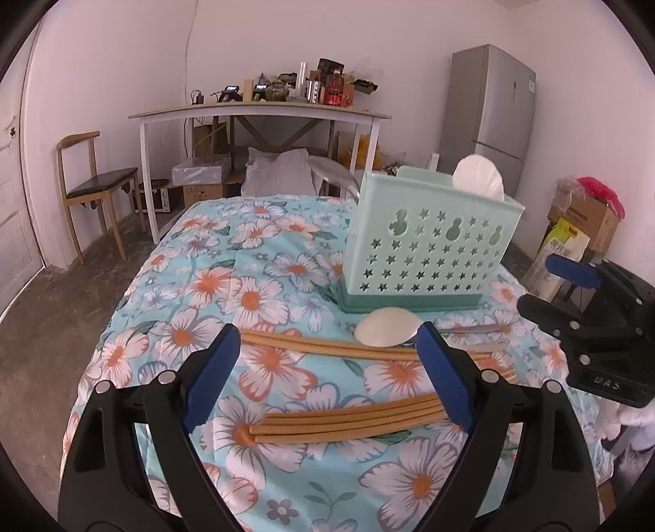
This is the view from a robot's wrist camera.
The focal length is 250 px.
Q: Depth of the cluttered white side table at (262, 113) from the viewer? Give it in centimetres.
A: 87.4 centimetres
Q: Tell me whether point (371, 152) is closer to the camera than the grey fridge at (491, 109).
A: yes
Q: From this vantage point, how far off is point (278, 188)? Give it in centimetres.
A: 144.7 centimetres
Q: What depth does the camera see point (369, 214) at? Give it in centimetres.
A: 19.7 centimetres
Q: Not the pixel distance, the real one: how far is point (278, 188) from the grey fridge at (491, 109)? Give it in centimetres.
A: 171.3 centimetres
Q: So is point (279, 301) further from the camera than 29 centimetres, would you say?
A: no
